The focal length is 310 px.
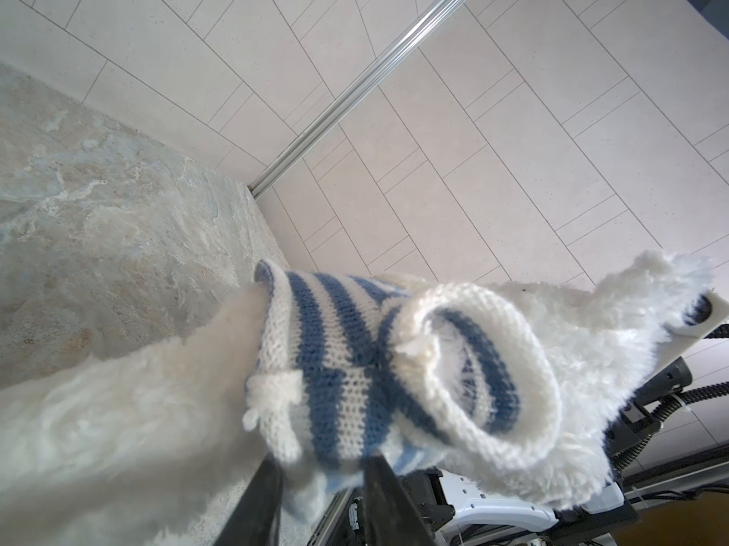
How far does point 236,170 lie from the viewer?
81.3 cm

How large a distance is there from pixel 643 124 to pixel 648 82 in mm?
76

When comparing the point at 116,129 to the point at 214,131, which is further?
the point at 214,131

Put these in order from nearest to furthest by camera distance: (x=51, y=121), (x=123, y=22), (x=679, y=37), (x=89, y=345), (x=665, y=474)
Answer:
(x=89, y=345) < (x=51, y=121) < (x=123, y=22) < (x=665, y=474) < (x=679, y=37)

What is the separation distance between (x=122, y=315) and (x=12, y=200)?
0.154m

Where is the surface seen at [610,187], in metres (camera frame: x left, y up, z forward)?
(-0.494, 0.161, 0.717)

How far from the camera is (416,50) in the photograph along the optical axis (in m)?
0.826

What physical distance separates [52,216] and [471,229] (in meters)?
0.764

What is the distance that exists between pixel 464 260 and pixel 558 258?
18.6cm

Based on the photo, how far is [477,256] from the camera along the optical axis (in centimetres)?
76.8

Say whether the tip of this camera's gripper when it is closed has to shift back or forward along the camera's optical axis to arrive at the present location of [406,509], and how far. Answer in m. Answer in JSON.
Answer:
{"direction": "back", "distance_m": 0.023}

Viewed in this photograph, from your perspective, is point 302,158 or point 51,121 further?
point 302,158

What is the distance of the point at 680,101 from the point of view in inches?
27.51

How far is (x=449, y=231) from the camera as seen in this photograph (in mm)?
786

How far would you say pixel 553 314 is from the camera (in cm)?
16.0

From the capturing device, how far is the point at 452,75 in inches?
31.58

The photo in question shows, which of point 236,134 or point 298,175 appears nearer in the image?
point 236,134

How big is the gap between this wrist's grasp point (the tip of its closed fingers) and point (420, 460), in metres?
0.035

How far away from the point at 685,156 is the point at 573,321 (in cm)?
76.9

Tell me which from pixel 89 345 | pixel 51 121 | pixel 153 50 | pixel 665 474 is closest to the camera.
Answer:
pixel 89 345

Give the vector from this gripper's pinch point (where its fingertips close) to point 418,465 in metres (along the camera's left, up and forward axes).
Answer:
(-0.032, -0.007, 0.017)

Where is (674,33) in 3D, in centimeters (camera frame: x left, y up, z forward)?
(-58.0, 42.4, 70.5)

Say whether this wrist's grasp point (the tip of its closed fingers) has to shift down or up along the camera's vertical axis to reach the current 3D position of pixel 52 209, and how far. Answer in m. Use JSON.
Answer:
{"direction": "up", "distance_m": 0.127}

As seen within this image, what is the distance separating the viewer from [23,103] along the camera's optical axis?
353 millimetres

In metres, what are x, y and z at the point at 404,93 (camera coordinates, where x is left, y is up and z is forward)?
(-0.094, 0.425, 0.828)

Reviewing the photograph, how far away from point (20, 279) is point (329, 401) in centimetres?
35.7

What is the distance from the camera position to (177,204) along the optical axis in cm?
52.6
